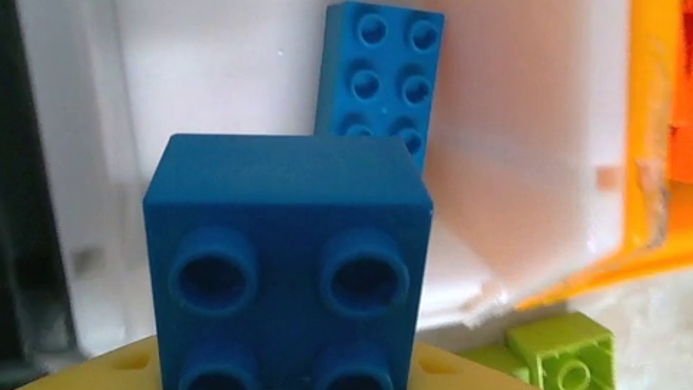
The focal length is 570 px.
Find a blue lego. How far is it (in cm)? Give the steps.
Pixel: (287, 240)
Opposite edges: (157, 317), (416, 320)
Size in pixels = √((416 − 157)² + (320 − 317)²) = 259 px
Physical size ≈ 3.2 cm
Distance = focal length × physical size / size in pixels = 570 × 3.2 / 259 = 7.0 cm
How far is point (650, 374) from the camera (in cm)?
24.3
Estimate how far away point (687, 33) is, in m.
0.167
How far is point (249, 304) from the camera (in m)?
0.069
